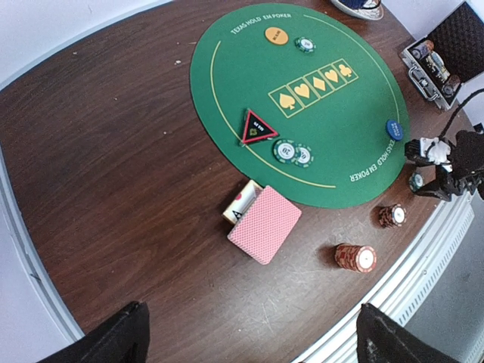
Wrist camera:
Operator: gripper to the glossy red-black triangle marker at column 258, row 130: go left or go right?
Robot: right
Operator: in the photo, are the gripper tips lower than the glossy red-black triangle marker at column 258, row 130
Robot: yes
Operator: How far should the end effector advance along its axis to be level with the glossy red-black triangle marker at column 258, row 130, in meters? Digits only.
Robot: 0.333
